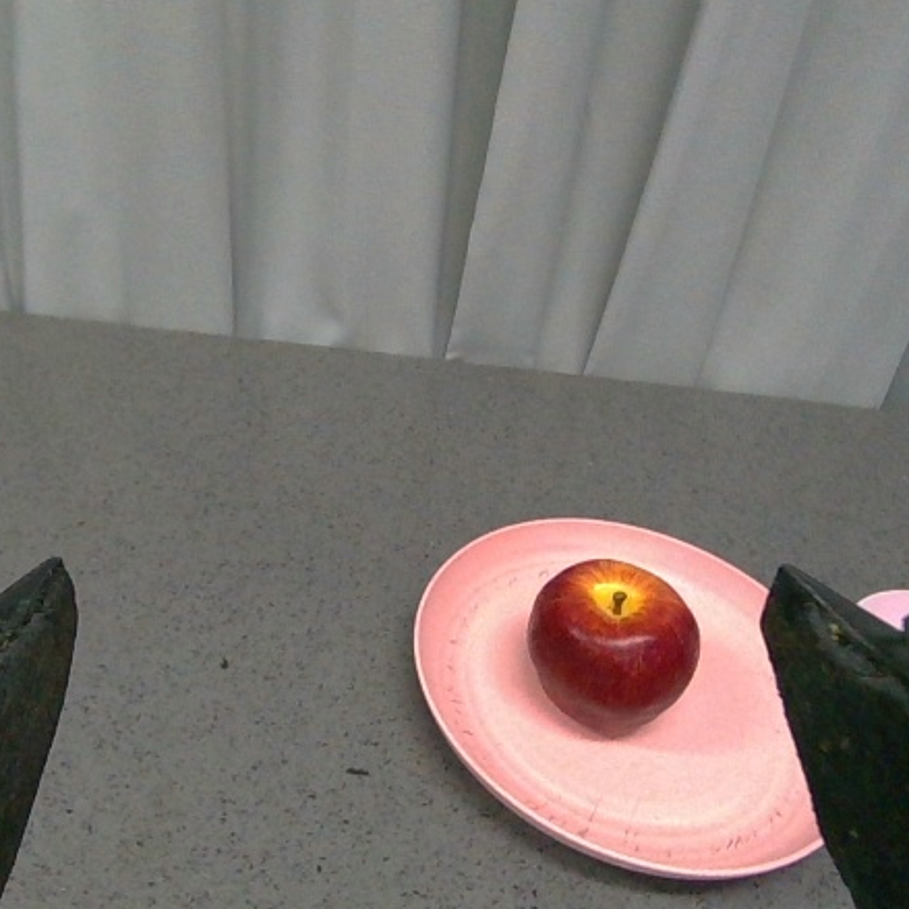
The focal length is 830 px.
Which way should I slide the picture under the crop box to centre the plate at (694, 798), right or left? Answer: left
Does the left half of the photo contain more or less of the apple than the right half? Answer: less
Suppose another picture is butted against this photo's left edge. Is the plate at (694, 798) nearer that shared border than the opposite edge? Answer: no
